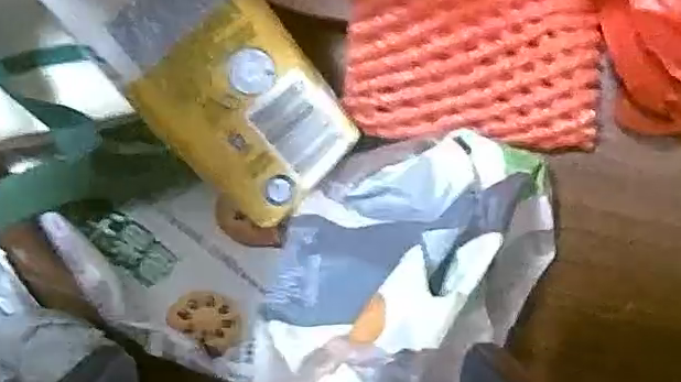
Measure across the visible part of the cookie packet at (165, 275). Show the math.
Real size ≈ 5.0 cm
Endpoints: (118, 329), (215, 220)
Apparent size = √((215 - 118)² + (329 - 220)²) = 146 px
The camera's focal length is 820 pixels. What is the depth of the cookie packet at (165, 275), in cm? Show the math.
Depth = focal length × real size / apparent size = 820 × 5.0 / 146 = 28.1 cm
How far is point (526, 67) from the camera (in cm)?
25.5
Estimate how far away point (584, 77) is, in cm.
25.7
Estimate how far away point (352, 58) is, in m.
0.251
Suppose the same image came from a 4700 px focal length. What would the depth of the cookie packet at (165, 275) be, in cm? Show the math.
Depth = focal length × real size / apparent size = 4700 × 5.0 / 146 = 161.0 cm
